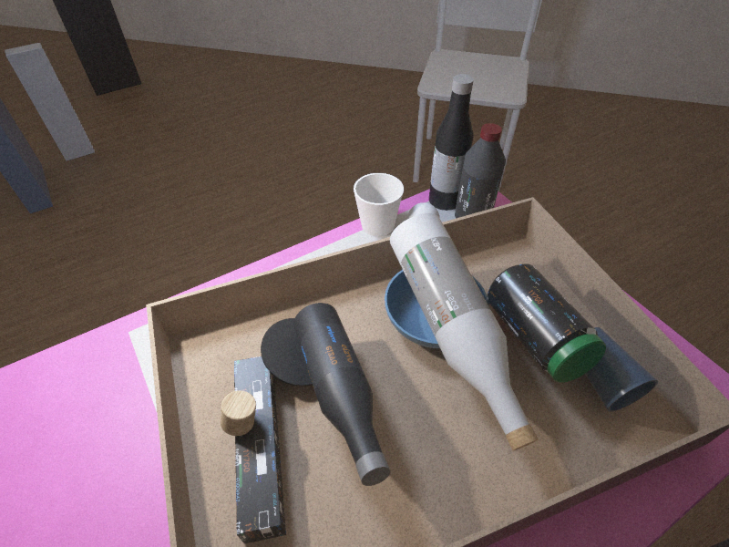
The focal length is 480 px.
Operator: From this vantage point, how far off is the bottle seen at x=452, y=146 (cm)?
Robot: Roughly 76.0cm
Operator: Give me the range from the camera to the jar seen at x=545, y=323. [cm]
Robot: Roughly 56.5cm
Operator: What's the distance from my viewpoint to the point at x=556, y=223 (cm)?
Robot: Roughly 72.5cm
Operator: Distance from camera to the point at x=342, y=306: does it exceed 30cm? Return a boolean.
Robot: True
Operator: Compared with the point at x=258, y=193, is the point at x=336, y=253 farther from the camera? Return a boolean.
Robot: False
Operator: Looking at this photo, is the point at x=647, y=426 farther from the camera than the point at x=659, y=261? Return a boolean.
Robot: False
